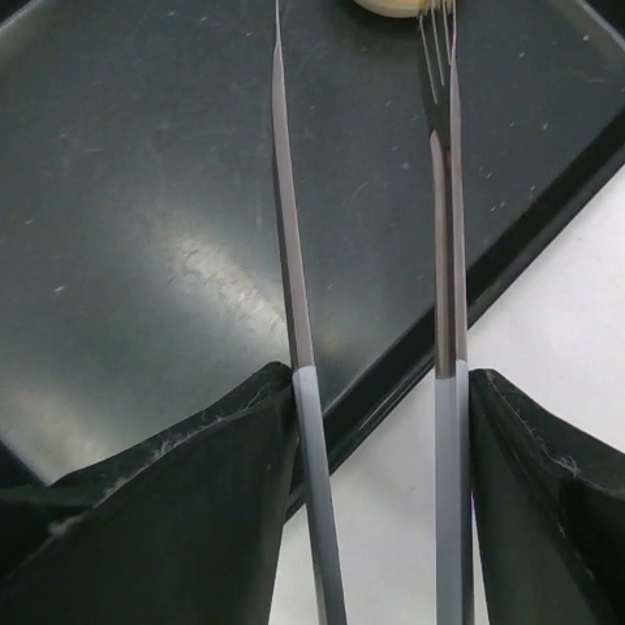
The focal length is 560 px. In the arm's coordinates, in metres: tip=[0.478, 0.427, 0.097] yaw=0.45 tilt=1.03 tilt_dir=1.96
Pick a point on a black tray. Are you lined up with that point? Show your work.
Black tray: pixel (63, 300)
Spot straight below the gripper: (364, 385)
Offset right in the picture ~ -0.118 m
Offset up in the picture ~ 0.031 m
Picture right, in the arm's axes = (cos(yaw), sin(yaw)) = (cos(0.45), sin(0.45)) = (0.900, 0.435)
Picture up, in the arm's axes = (-sin(yaw), cos(yaw)) = (-0.435, 0.900)
Move = offset right * picture right + offset up * picture up = -0.118 * (0.900, 0.435) + 0.031 * (-0.435, 0.900) = (-0.120, -0.023) m
Target = tip + move = (0.478, 0.427) + (-0.120, -0.023) = (0.358, 0.404) m
Distance to move = sqrt((-0.120)**2 + (-0.023)**2) = 0.122 m
Lined up (within 0.02 m)? 0.122 >= 0.02, so no
